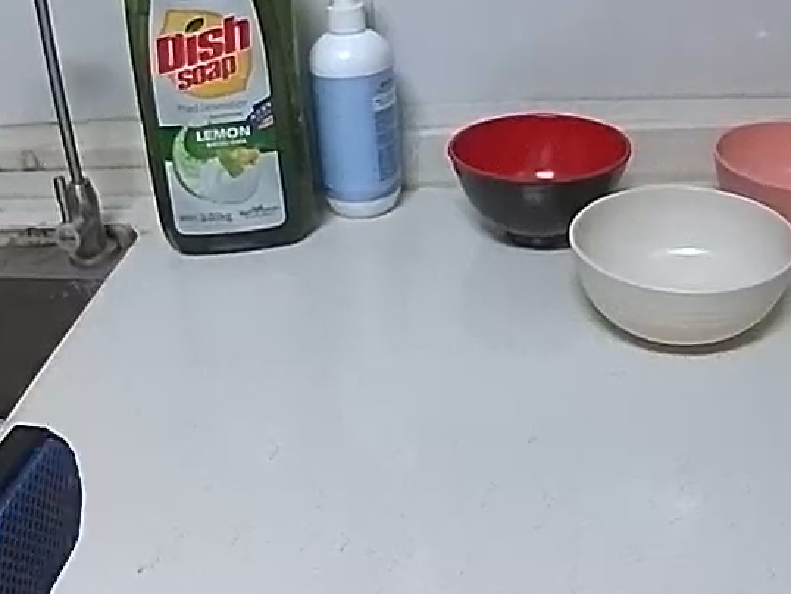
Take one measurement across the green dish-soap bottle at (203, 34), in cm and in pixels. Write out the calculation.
Physical size ≈ 10.6 cm
Edge pixels: (131, 44), (292, 22)
Size in the image = √((292 − 131)² + (44 − 22)²) = 162 px
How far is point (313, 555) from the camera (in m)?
0.350
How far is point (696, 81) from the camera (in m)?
0.674
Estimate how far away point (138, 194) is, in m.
0.705
